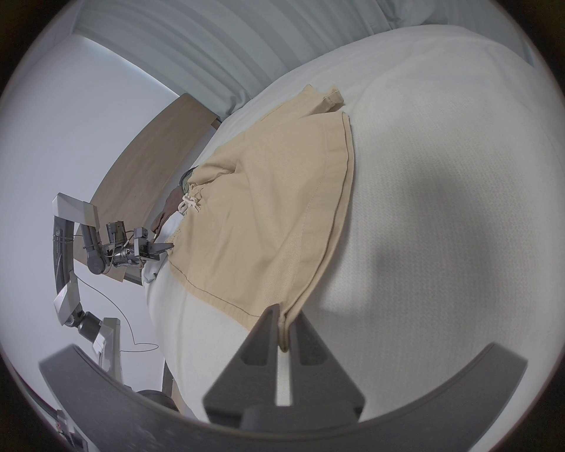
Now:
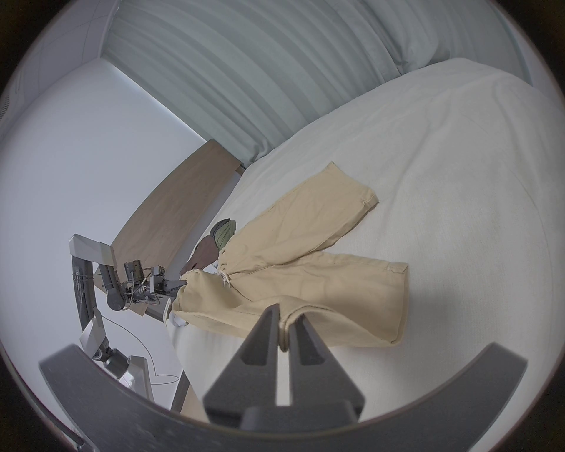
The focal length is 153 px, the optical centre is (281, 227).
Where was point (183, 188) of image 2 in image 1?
[155, 145]
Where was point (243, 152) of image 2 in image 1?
[219, 105]
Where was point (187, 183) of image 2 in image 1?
[159, 140]
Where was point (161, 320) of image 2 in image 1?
[139, 283]
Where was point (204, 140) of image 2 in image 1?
[177, 95]
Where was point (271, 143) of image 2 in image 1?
[249, 93]
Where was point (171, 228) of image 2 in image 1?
[143, 187]
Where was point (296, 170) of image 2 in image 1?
[267, 106]
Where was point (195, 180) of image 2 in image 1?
[168, 136]
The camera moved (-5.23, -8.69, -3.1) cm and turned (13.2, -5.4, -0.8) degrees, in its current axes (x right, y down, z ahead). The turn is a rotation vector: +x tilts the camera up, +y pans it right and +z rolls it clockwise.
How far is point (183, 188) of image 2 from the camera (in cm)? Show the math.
In image 1: (155, 145)
Lens distortion: too large to triangulate
Estimated depth ≈ 103.3 cm
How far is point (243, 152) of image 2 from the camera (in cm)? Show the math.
In image 1: (219, 105)
Lens distortion: too large to triangulate
Estimated depth ≈ 130.2 cm
